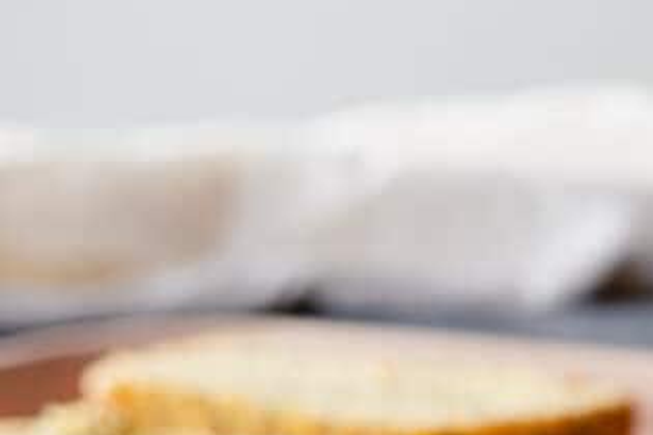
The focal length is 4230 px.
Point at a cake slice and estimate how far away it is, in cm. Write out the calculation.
Pixel: (365, 392)
Opposite edges: (88, 367), (631, 417)
Apparent span = sqrt((631 - 88)^2 + (417 - 367)^2) = 545 px
Real span: about 9.5 cm
Distance from the camera = focal length * real span / apparent span = 4230 * 9.5 / 545 = 73.7 cm
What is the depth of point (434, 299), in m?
0.925
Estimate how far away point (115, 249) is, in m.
0.907
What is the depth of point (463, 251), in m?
0.927
